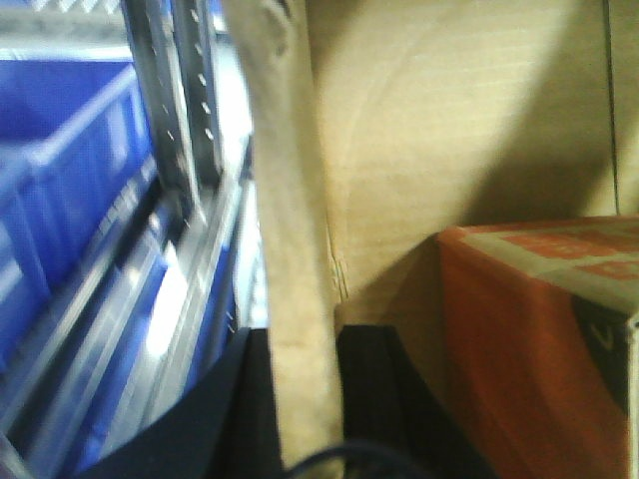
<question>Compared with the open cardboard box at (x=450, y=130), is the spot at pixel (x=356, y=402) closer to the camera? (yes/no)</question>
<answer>yes</answer>
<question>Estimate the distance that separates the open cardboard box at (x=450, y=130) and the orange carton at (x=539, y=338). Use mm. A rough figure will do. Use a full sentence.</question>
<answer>The straight-line distance between the open cardboard box at (x=450, y=130) and the orange carton at (x=539, y=338) is 124 mm.</answer>
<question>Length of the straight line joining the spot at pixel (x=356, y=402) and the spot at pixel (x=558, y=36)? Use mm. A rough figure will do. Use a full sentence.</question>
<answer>The straight-line distance between the spot at pixel (x=356, y=402) and the spot at pixel (x=558, y=36) is 220 mm.</answer>
